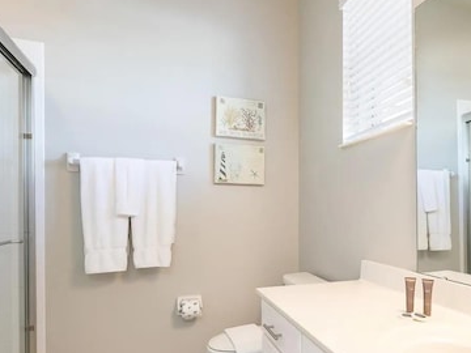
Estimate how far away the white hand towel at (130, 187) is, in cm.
187.5
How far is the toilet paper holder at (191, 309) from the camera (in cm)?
204.9
